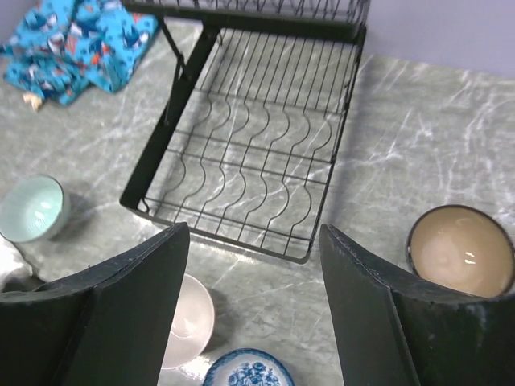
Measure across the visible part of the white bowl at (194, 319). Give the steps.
True size ≈ 10.5 cm
Opposite edges: (183, 364), (202, 285)
Size in the image = √((202 − 183)² + (364 − 285)²) = 81 px
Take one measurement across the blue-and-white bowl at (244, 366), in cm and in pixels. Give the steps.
True size ≈ 8.9 cm
Opposite edges: (211, 367), (284, 367)
Size in the image = 284 − 211 = 73 px
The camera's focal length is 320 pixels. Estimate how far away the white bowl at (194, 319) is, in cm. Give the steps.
Distance from the camera = focal length × true size / size in the image = 320 × 10.5 / 81 = 41.5 cm
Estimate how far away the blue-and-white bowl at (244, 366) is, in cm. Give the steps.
Distance from the camera = focal length × true size / size in the image = 320 × 8.9 / 73 = 39.0 cm
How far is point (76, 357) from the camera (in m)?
0.064
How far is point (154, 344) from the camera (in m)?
0.105
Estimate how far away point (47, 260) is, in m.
0.522
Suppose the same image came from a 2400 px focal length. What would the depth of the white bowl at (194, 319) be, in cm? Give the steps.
Distance from the camera = focal length × true size / size in the image = 2400 × 10.5 / 81 = 311.1 cm
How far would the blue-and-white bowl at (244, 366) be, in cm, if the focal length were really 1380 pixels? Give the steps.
Distance from the camera = focal length × true size / size in the image = 1380 × 8.9 / 73 = 168.2 cm
